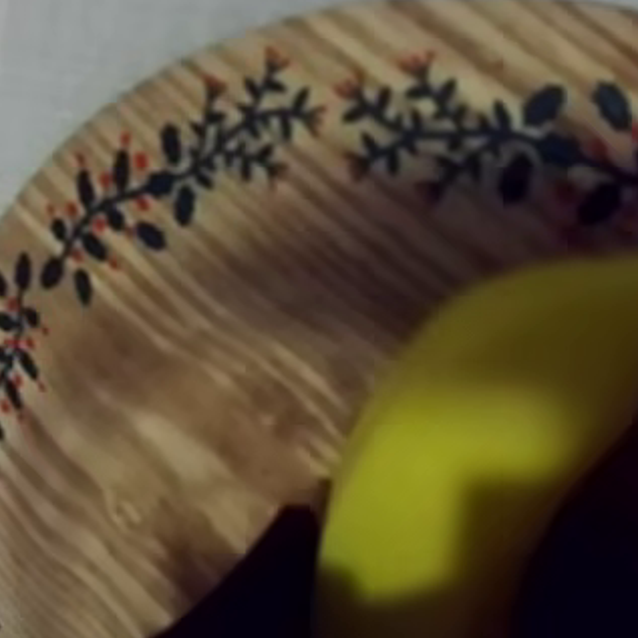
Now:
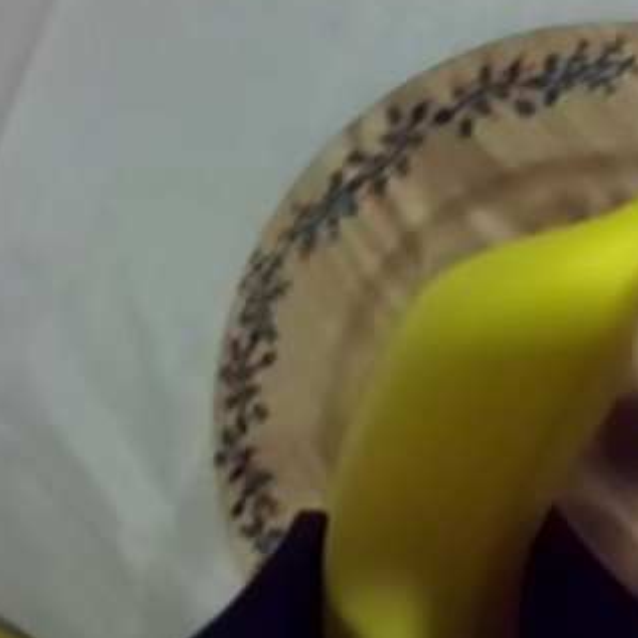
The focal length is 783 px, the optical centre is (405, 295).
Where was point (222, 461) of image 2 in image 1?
out of view
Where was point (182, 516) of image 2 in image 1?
out of view
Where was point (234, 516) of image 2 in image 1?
out of view
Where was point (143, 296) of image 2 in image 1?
out of view
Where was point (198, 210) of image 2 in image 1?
out of view
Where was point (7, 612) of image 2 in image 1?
out of view
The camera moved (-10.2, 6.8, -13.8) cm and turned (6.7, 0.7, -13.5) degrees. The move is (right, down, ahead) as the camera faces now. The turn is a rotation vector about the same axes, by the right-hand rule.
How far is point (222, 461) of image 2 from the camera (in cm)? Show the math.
Same point in image 1: out of view, so can't triangulate
Estimated depth ≈ 34.8 cm
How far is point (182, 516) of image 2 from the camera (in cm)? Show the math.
Same point in image 1: out of view, so can't triangulate
Estimated depth ≈ 36.6 cm
